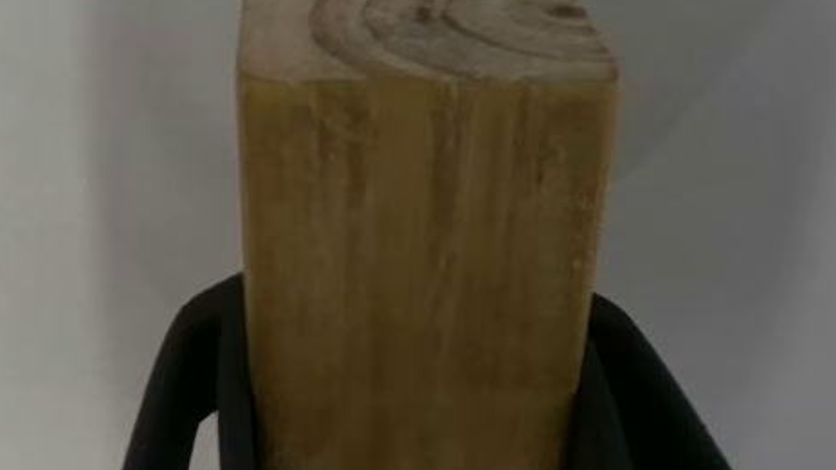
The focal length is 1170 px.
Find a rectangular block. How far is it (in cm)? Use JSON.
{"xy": [424, 74], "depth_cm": 8.6}
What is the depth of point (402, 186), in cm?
9.0
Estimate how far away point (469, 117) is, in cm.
8.6
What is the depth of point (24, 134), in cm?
12.7
